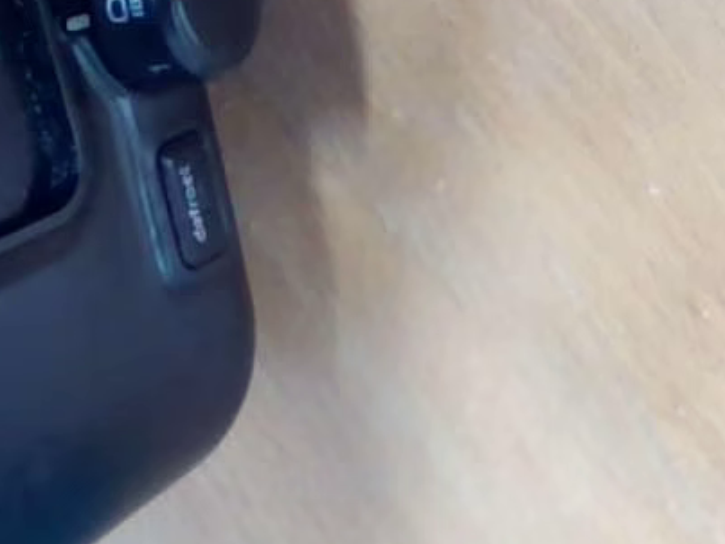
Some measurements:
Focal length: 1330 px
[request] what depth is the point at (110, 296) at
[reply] 29 centimeters
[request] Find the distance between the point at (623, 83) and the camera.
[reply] 30 centimeters
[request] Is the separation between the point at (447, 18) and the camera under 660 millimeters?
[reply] yes
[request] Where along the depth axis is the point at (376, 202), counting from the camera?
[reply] 35 centimeters
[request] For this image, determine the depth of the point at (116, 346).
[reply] 29 centimeters
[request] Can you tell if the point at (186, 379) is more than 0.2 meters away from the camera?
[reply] yes
